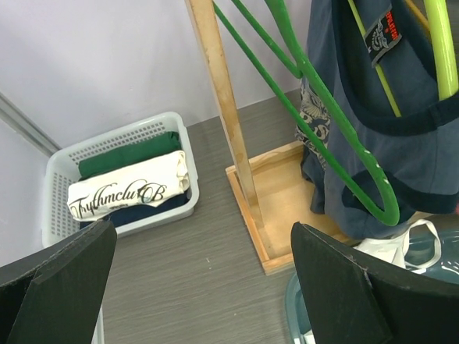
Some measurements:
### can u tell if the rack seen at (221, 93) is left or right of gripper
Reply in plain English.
My answer: right.

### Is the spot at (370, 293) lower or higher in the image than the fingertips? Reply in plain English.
In the image, the spot at (370, 293) appears lower than the fingertips.

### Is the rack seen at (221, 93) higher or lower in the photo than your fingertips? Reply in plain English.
The rack seen at (221, 93) is higher in the photo.

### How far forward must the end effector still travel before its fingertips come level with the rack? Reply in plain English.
The rack is 19.0 cm ahead.

